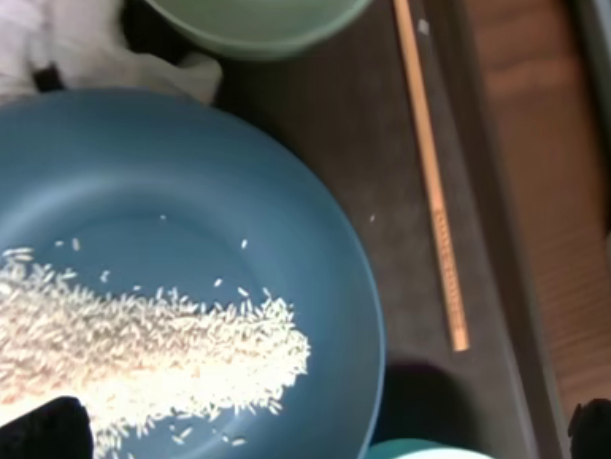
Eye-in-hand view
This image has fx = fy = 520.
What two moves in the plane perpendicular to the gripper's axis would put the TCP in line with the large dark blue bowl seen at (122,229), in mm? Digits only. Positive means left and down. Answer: 91, 21
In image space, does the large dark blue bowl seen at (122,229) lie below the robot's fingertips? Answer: no
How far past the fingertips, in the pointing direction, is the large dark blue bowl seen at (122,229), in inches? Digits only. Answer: 5.3
